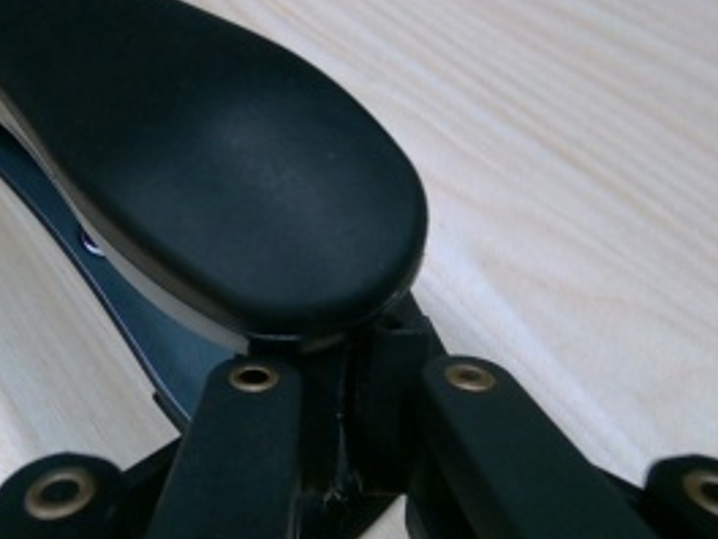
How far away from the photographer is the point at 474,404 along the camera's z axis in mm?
71

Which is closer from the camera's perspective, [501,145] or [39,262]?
[39,262]

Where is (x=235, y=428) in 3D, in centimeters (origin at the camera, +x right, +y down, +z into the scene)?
(-1.4, 1.7, 6.4)

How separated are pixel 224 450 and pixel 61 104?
68 mm

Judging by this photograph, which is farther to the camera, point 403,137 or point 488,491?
point 403,137

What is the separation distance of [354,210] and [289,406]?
1.16 inches

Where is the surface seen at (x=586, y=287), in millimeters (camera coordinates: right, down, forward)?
(67, 5, 189)

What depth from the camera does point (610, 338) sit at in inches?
7.18

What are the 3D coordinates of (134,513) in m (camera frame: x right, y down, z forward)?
(-0.024, 0.026, 0.061)

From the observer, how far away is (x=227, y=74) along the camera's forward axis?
0.09 meters

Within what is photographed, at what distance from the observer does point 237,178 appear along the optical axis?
0.08 meters

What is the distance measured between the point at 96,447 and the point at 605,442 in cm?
13.7

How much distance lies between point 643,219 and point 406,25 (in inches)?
4.43

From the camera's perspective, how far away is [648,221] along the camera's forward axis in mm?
201

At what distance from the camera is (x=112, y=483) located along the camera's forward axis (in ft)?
0.19

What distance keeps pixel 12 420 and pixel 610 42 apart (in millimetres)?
246

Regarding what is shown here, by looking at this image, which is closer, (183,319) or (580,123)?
(183,319)

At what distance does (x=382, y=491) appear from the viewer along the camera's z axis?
0.278 ft

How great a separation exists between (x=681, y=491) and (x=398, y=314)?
1.46 inches

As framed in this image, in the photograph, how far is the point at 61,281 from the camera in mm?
177

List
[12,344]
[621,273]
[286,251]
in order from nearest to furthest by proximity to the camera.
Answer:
[286,251] < [12,344] < [621,273]

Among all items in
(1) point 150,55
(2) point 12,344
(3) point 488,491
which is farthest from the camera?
(2) point 12,344

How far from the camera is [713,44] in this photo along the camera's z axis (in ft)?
0.79
